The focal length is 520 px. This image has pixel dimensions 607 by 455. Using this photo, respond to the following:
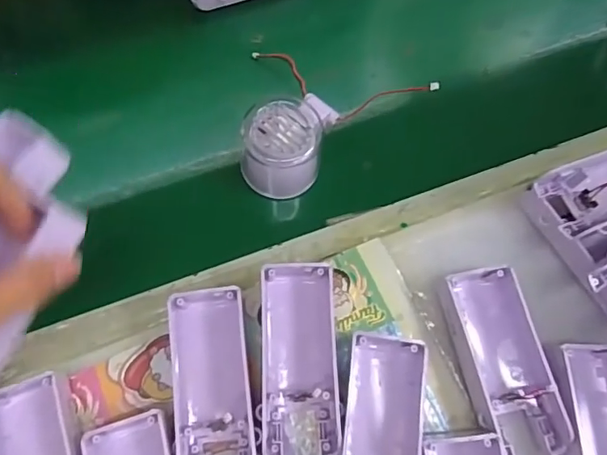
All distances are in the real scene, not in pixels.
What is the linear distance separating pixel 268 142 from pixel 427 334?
0.535 feet

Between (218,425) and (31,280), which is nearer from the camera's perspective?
(31,280)

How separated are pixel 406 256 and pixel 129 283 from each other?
0.20 m

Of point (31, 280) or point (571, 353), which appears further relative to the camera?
point (571, 353)

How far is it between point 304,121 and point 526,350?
203mm

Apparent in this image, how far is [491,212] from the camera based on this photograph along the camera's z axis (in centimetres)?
37.5

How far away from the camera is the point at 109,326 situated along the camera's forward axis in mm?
339

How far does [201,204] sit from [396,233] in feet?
0.48

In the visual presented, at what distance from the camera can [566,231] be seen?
1.073 ft

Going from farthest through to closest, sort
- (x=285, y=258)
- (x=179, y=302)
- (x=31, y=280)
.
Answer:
1. (x=285, y=258)
2. (x=179, y=302)
3. (x=31, y=280)

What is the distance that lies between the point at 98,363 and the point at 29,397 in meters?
0.04

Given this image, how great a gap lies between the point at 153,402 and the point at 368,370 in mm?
131

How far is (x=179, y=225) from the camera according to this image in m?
0.38

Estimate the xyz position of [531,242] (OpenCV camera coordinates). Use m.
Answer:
(0.158, 0.009, 0.370)

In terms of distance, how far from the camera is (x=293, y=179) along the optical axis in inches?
14.93

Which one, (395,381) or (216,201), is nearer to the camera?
(395,381)

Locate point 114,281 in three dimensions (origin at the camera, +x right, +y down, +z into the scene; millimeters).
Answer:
(-133, 37, 358)

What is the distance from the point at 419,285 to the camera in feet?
1.16

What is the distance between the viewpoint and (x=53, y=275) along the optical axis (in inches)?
9.08

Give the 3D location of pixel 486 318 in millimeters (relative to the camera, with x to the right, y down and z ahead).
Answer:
(118, 58, 350)

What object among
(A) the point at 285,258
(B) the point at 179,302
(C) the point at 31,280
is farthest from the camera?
(A) the point at 285,258

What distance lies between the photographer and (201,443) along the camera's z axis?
0.31 meters

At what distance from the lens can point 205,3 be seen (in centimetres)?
42.2
